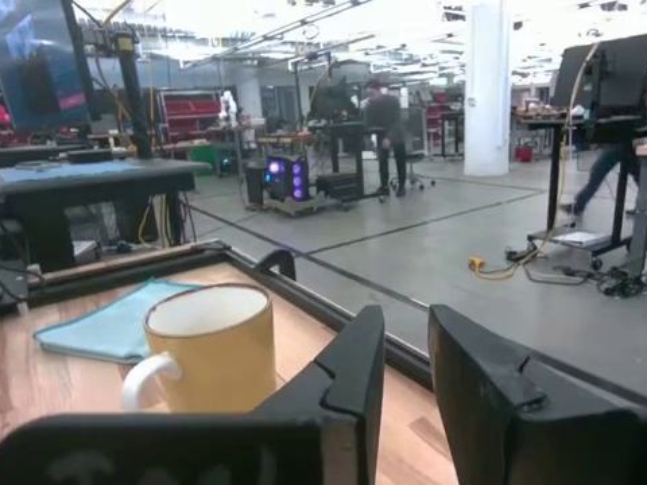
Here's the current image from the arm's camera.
Operator: So which is further, the surface at (x=624, y=28) or the surface at (x=399, y=268)?
a. the surface at (x=624, y=28) b. the surface at (x=399, y=268)
Robot: a
Operator: what is distance of the surface at (x=557, y=189) to the camera
a. 6.14 metres b. 3.25 metres
Robot: b
Operator: the surface at (x=627, y=260) or the surface at (x=147, y=255) nearer to camera
a. the surface at (x=627, y=260) b. the surface at (x=147, y=255)
Robot: b
Operator: Please verify whether the lens is less than 1 metre from the surface at (x=622, y=146).
a. Yes b. No
Robot: b
Operator: depth from camera for the surface at (x=396, y=422)
a. 0.68 metres b. 0.37 metres
Robot: b
Operator: I want to know how far the surface at (x=396, y=422) is from the surface at (x=399, y=268).
a. 2.72 metres b. 4.57 metres
Robot: a
Operator: Compute the norm of the vector from the surface at (x=147, y=255) to the surface at (x=557, y=189).
a. 15.23 metres b. 3.26 metres c. 7.04 metres
Robot: b
